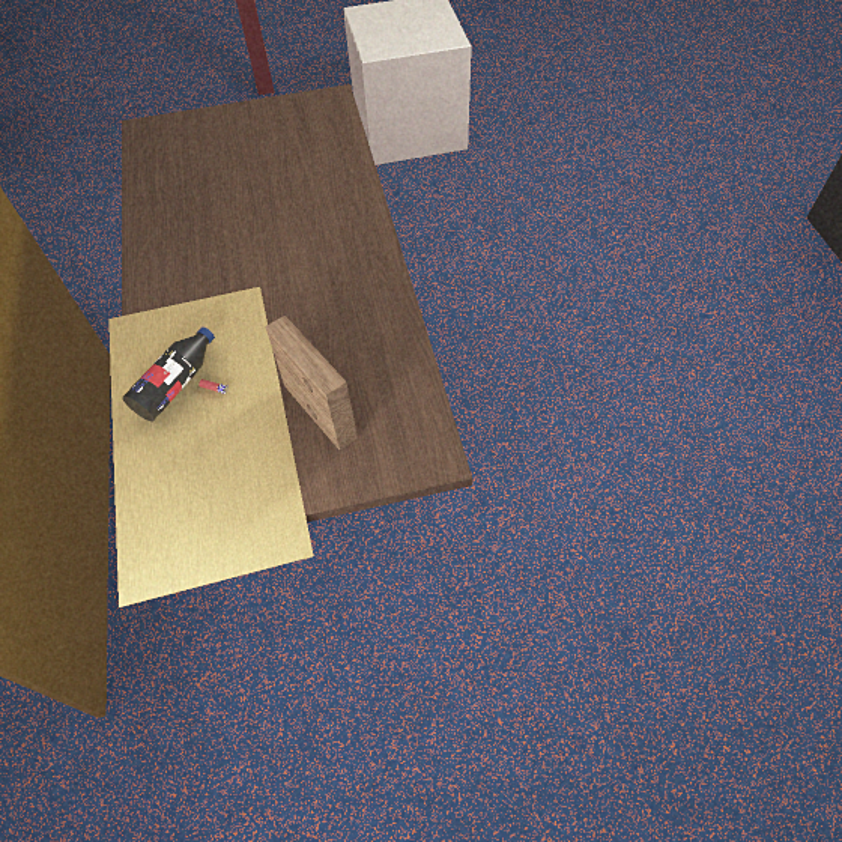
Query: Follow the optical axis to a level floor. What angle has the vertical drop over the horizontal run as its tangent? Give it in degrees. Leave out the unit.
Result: 57
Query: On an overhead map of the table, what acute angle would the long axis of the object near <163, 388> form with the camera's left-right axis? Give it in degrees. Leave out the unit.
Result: 61
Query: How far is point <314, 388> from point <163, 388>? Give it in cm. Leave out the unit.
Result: 29.6
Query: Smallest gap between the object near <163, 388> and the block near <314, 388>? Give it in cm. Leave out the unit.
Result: 14.8
